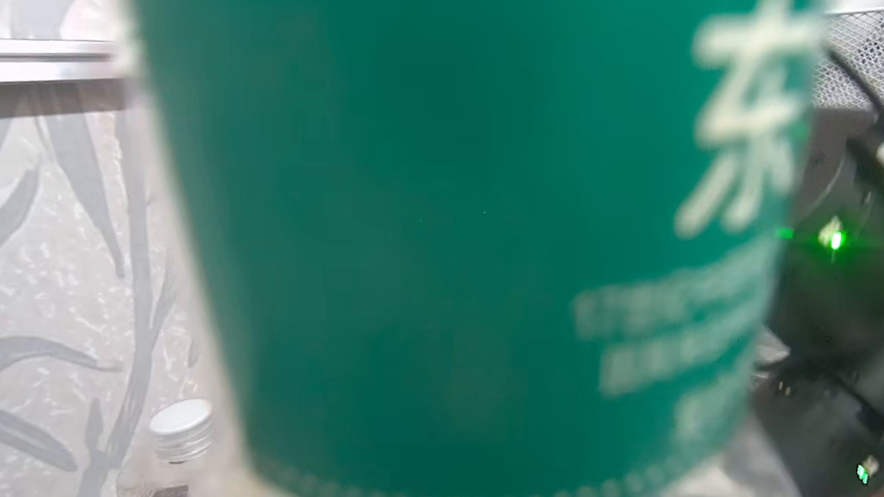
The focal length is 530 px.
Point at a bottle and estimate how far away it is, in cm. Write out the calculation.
Position in the image: (159, 469)
Opposite edges: (122, 467), (187, 493)
Span in pixels = √((187 − 122)² + (493 − 467)²) = 70 px
Actual span ≈ 4.5 cm
Distance from the camera = focal length × actual span / span in pixels = 530 × 4.5 / 70 = 34.1 cm
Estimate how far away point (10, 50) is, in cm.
41.1
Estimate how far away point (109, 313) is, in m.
0.528
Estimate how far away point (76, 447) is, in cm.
51.9
